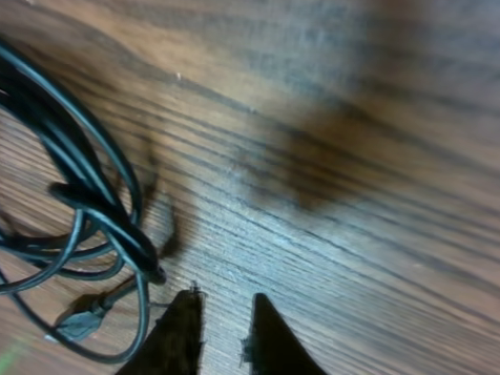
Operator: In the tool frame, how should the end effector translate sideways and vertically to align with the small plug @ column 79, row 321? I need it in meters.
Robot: left by 0.073; down by 0.059
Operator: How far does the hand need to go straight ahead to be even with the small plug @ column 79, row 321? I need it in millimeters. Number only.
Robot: 50
